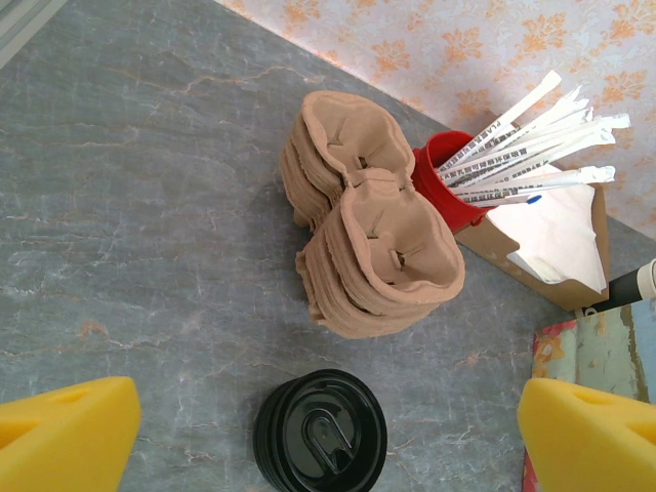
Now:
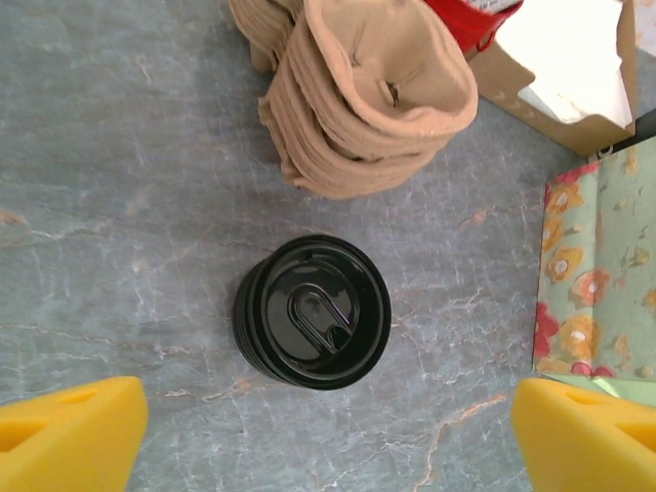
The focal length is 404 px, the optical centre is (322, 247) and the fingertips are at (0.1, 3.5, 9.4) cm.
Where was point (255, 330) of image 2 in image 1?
[276, 447]
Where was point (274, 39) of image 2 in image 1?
[314, 212]
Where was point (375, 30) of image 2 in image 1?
[390, 215]
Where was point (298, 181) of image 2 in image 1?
[321, 322]
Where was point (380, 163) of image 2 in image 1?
[387, 317]
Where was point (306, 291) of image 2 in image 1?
[319, 415]
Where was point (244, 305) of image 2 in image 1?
[268, 423]
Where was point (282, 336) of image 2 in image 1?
[295, 454]
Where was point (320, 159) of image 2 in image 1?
[340, 309]
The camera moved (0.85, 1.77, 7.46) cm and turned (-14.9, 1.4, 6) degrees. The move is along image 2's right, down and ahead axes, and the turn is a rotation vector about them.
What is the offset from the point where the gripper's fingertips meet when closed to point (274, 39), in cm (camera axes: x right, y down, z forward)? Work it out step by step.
Match in image 1: (314, 212)
Lens distortion: small
Without the rotation = (314, 212) rotated by (14.9, -1.4, -6) degrees = (294, 103)
Shift in y = 103 - 39 = 64 px
Pixels from centre = 103 - 247 = -144 px
Depth = (focal length * move down - pixels from centre * move ahead) / shift = (404 * 1.77 - (-144) * 7.46) / 64 = (715.08 - (-1074.24)) / 64 = 1789.32 / 64 = 28.0 cm
Right of the camera = (x - centre x) * depth / focal length = (274 - 322) * 28.0 / 404 = -3.3 cm
Down from the camera = (y - centre y) * depth / focal length = (39 - 247) * 28.0 / 404 = -14.4 cm
From the fingertips = (right, down, depth) - fingertips = (-3.3, -14.4, 28.0) - (0.1, 3.5, 9.4) = (-3.4, -17.9, 18.6) cm
Between the fingers? no
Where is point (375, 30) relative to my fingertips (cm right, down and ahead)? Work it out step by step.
Match in image 1: (390, 215)
Lens distortion: small
Without the rotation = (390, 215) rotated by (14.9, -1.4, -6) degrees = (374, 98)
Shift in y = 98 - 30 = 68 px
Pixels from centre = 98 - 247 = -149 px
Depth = (focal length * move down - pixels from centre * move ahead) / shift = (404 * 1.77 - (-149) * 7.46) / 68 = (715.08 - (-1111.54)) / 68 = 1826.62 / 68 = 26.9 cm
Right of the camera = (x - centre x) * depth / focal length = (375 - 322) * 26.9 / 404 = 3.5 cm
Down from the camera = (y - centre y) * depth / focal length = (30 - 247) * 26.9 / 404 = -14.4 cm
From the fingertips = (right, down, depth) - fingertips = (3.5, -14.4, 26.9) - (0.1, 3.5, 9.4) = (3.4, -17.9, 17.5) cm
Between the fingers? no
